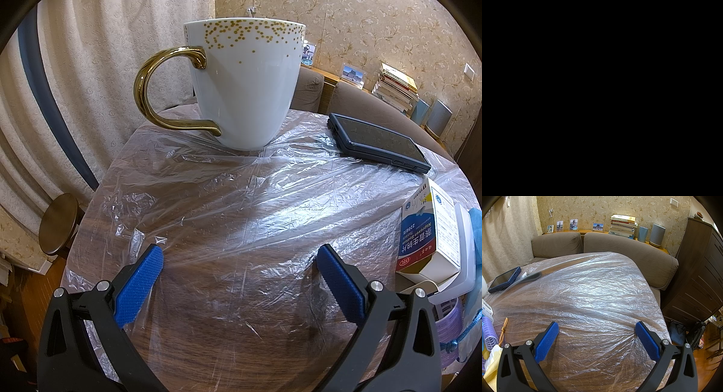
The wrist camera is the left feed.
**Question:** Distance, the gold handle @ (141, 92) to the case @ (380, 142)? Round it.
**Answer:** My estimate is 9 inches.

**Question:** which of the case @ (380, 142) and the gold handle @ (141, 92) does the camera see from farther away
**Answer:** The case is deeper.

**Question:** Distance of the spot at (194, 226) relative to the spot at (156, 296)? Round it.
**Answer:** Straight line: 2 inches.

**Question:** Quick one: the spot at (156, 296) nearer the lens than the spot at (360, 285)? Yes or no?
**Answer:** No

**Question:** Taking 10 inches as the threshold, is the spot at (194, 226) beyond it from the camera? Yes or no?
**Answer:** No

